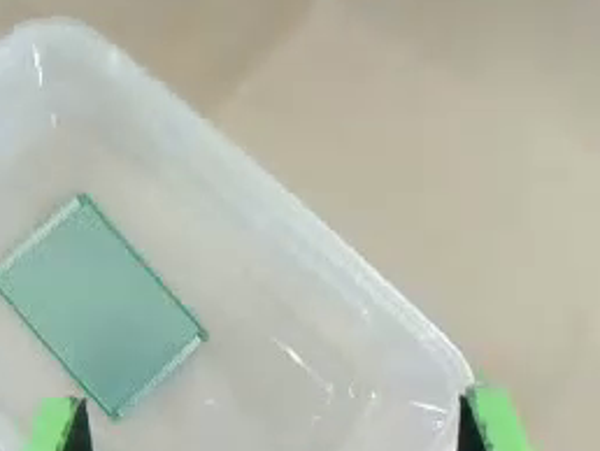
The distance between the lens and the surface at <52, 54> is 43.5 cm.
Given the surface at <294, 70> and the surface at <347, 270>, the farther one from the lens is the surface at <294, 70>.
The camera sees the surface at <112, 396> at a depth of 49.8 cm.
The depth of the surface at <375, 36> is 57.6 cm.
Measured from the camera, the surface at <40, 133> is 50.6 cm away.
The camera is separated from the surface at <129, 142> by 50.7 cm.
